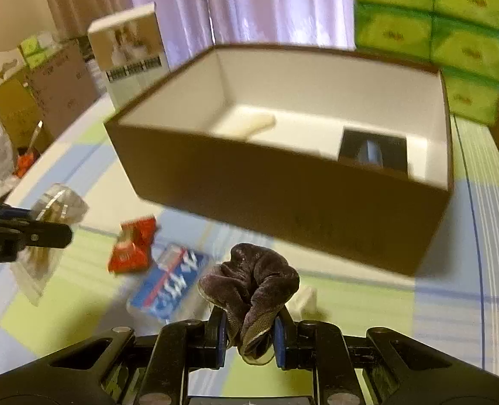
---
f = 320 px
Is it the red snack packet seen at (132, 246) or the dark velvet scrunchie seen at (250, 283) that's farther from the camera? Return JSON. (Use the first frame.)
{"result": "red snack packet"}
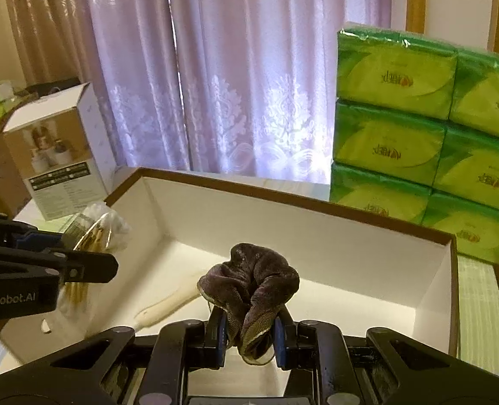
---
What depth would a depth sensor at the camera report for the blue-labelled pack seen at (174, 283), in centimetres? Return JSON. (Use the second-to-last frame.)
{"result_cm": 27.6}
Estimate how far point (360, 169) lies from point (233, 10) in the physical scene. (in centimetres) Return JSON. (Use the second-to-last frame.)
{"result_cm": 139.1}
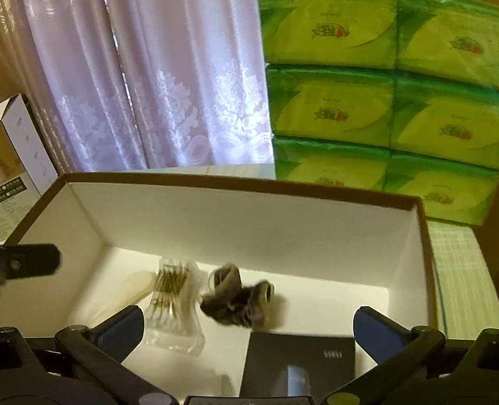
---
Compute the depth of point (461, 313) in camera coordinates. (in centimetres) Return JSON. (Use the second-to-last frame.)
{"result_cm": 29.5}
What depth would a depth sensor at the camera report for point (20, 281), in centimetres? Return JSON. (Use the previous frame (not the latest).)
{"result_cm": 10.0}
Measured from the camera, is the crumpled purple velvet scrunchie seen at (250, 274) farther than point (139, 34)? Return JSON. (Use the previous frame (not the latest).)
{"result": false}
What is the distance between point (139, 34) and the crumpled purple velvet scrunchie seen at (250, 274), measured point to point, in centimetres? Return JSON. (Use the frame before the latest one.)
{"result_cm": 138.5}
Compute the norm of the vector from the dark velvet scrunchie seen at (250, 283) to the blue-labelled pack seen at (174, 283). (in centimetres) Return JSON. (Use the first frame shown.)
{"result_cm": 16.8}
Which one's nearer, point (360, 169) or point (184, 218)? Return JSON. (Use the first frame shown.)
{"result": "point (360, 169)"}
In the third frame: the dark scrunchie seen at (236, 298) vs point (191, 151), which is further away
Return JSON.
{"result": "point (191, 151)"}
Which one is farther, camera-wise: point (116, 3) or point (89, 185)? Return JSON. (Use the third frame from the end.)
{"result": "point (116, 3)"}
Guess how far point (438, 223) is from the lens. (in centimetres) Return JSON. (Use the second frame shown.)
{"result_cm": 35.3}
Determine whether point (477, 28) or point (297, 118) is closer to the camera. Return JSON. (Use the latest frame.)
{"result": "point (477, 28)"}
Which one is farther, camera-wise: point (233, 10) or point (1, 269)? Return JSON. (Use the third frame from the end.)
{"result": "point (233, 10)"}
